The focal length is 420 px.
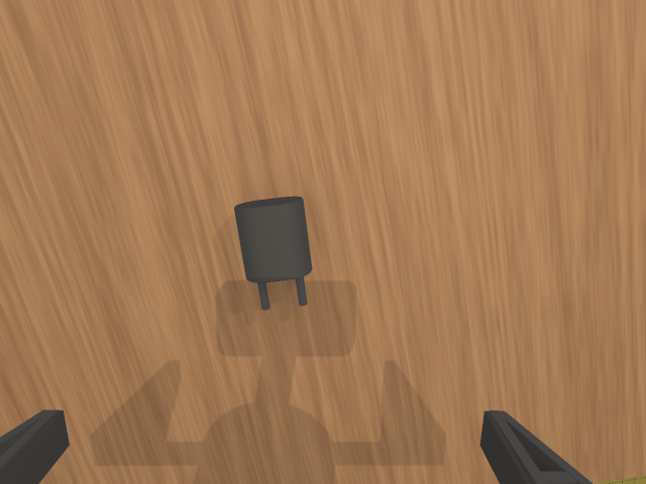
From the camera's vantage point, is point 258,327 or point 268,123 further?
point 258,327

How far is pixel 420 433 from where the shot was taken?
245mm

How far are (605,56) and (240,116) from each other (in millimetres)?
174

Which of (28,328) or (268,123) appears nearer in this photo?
(268,123)

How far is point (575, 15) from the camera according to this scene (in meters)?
0.19

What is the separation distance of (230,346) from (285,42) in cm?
15.8

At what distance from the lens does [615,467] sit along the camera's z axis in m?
0.25

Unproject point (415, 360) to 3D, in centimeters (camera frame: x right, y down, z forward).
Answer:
(5.2, 6.7, 23.3)

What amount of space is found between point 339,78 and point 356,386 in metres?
0.17

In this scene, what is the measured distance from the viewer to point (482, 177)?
20.9 centimetres

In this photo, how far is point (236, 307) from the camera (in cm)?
22.4

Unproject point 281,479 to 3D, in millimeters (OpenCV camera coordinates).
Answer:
(-25, 144, 252)

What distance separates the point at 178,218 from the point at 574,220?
0.668 ft

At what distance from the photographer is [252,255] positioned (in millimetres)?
192

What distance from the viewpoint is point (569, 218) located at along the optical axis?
0.703 ft

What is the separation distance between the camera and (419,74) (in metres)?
0.20

